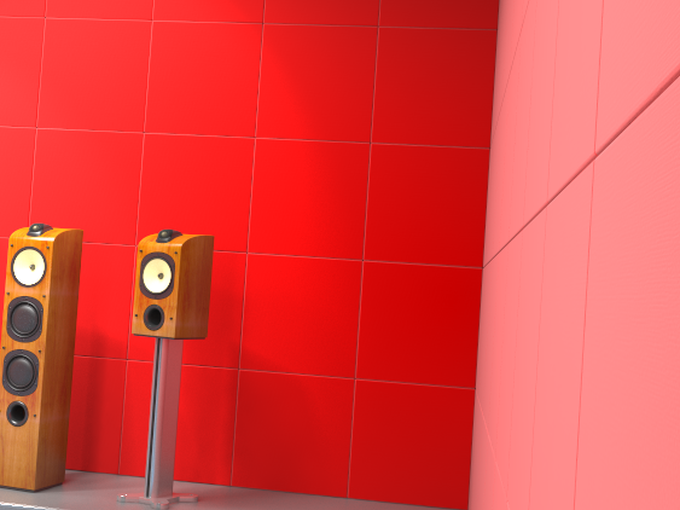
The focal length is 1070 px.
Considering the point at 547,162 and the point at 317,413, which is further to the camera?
the point at 317,413

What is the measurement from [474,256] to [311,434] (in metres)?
1.01

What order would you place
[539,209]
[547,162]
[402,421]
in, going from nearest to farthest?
[547,162], [539,209], [402,421]

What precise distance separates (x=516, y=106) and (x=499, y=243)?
1.86ft

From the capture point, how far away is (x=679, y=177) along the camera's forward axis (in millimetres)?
622

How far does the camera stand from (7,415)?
163 inches

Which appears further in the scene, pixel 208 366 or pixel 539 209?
pixel 208 366

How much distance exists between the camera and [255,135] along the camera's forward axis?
462 centimetres

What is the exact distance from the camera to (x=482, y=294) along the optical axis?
4.33m

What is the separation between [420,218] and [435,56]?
687 mm

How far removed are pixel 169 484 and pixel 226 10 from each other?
6.66 feet

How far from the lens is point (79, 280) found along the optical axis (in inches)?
171

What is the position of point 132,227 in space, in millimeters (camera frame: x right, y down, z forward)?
(-912, -119, 4652)

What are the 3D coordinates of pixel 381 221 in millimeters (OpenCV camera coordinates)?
(172, -141, 4546)

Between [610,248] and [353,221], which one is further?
[353,221]

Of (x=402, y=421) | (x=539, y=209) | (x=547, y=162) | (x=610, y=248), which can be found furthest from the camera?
(x=402, y=421)

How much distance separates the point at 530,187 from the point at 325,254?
2.73 meters

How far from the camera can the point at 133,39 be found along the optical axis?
469cm

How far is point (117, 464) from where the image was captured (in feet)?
15.1

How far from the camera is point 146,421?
461 cm

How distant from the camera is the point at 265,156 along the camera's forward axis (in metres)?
4.61

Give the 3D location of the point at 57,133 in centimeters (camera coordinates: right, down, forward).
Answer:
(-126, -54, 471)

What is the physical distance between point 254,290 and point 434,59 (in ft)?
4.07
